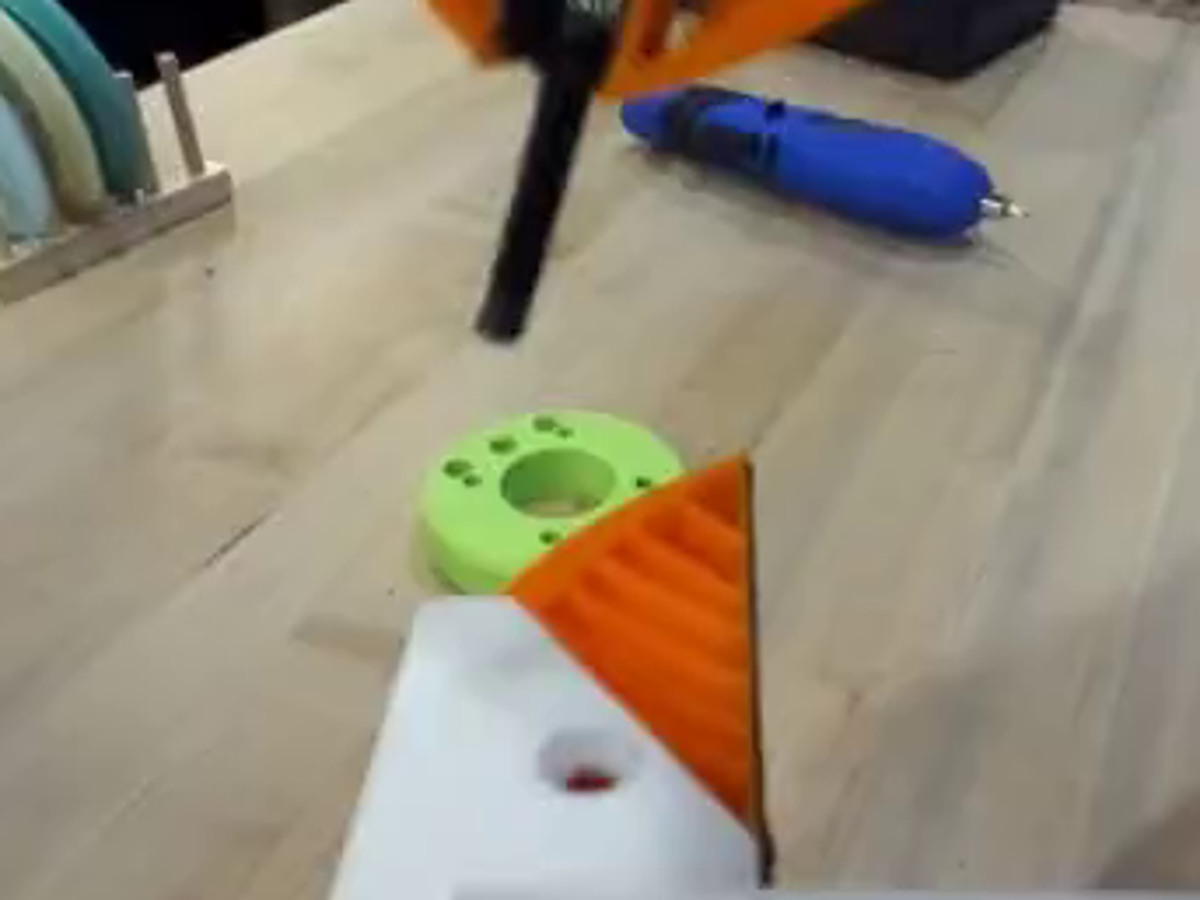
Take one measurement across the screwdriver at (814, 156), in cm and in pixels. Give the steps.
Physical size ≈ 4.7 cm
Endpoints: (801, 205), (828, 111)
Size in pixels = √((828 − 801)² + (205 − 111)²) = 98 px
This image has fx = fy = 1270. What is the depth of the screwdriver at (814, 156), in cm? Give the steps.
Depth = focal length × physical size ÷ size in pixels = 1270 × 4.7 ÷ 98 = 60.9 cm
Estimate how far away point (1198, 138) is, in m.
0.736
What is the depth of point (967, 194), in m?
0.590
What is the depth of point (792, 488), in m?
0.458
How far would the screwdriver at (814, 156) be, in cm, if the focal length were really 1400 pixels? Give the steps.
Depth = focal length × physical size ÷ size in pixels = 1400 × 4.7 ÷ 98 = 67.1 cm
